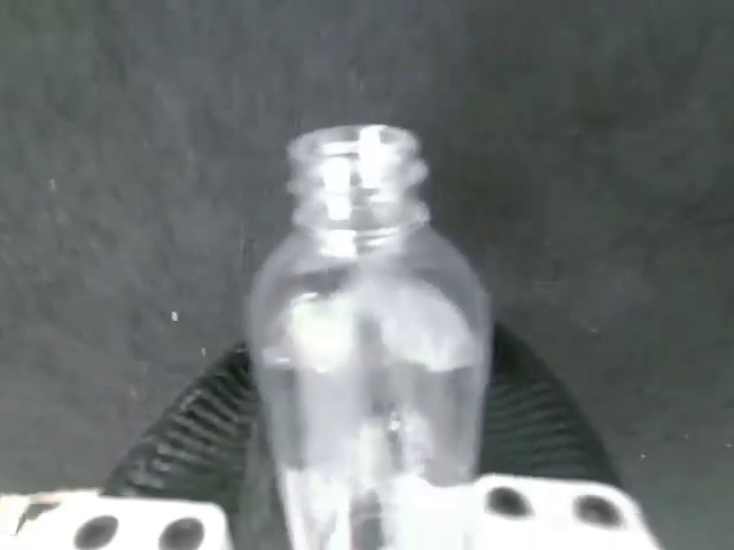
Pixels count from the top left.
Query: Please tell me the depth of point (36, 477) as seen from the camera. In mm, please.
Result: 203 millimetres.
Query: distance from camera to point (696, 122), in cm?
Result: 11.3 centimetres.
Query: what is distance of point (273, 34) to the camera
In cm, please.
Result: 11.4 centimetres.
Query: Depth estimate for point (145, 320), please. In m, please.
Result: 0.159 metres.
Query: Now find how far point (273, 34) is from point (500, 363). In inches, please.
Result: 3.4 inches.
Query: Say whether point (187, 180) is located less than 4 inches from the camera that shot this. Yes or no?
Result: No.
